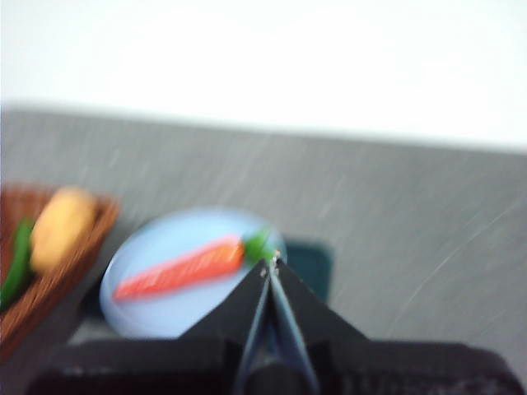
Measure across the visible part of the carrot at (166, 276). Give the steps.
Physical span ≈ 17.4 cm
Edges: (113, 296), (264, 242)
Span in the image = √((264 - 113)² + (296 - 242)²) = 160 px
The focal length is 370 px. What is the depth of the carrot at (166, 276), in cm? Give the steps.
Distance = focal length · physical span / span in the image = 370 · 17.4 / 160 = 40.2 cm
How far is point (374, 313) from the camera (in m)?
0.410
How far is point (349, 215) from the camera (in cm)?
56.7
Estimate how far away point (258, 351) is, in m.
0.097
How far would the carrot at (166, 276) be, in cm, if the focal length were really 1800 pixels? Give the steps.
Distance = focal length · physical span / span in the image = 1800 · 17.4 / 160 = 195.7 cm
